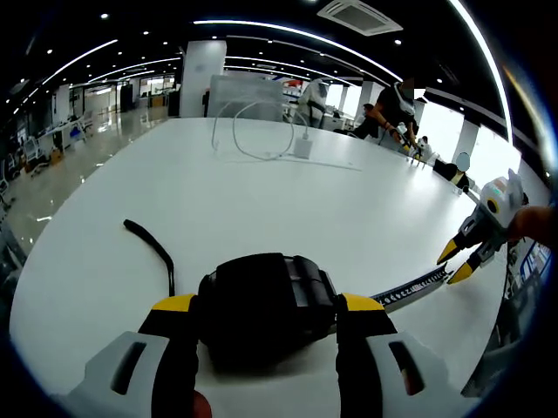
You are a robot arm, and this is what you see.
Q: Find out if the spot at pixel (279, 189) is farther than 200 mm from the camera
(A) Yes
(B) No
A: (A)
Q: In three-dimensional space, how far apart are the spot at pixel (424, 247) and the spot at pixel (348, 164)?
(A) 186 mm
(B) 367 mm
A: (B)
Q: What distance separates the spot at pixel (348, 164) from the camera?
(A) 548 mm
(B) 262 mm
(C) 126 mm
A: (A)
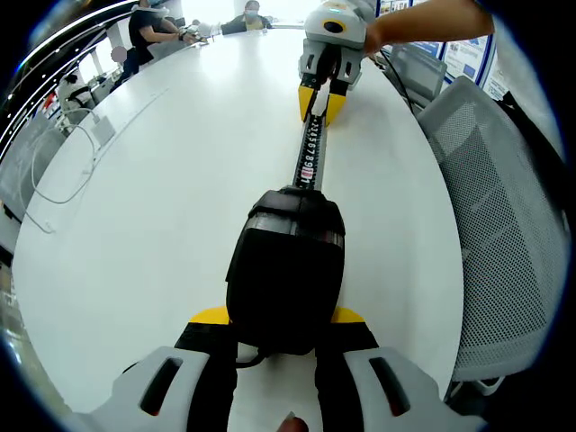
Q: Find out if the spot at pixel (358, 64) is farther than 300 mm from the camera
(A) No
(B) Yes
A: (A)
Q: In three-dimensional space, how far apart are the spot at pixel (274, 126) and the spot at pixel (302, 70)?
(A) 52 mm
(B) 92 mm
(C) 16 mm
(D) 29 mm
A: (B)
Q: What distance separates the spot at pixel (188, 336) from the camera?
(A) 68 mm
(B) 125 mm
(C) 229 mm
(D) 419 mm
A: (A)
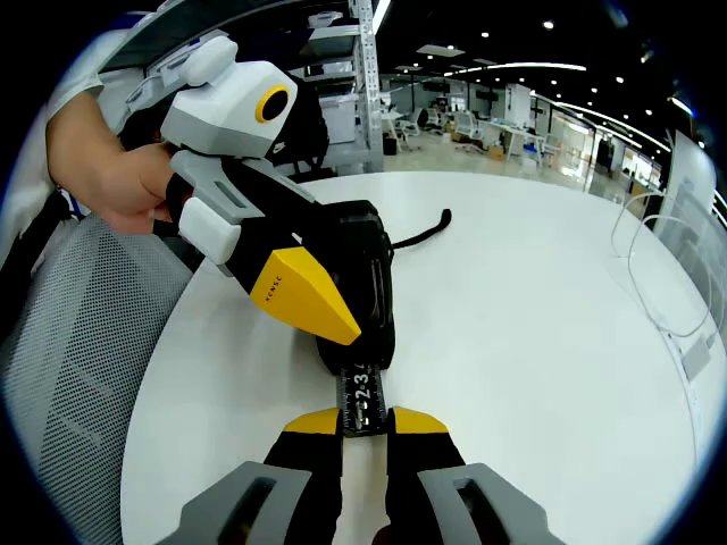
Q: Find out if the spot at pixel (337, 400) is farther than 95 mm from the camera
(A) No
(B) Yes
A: (B)
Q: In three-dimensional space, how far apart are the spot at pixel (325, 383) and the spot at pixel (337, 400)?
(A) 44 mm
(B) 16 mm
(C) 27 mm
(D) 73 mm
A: (B)
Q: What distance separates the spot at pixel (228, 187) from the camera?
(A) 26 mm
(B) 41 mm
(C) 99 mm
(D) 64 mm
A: (C)
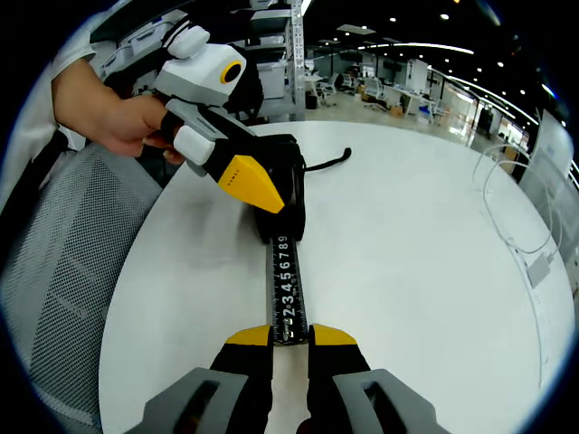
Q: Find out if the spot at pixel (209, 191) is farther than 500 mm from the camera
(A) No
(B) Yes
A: (A)
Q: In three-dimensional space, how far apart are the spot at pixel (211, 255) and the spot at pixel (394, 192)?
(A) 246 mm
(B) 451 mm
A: (A)
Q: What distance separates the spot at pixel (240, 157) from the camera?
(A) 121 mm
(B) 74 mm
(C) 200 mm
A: (A)
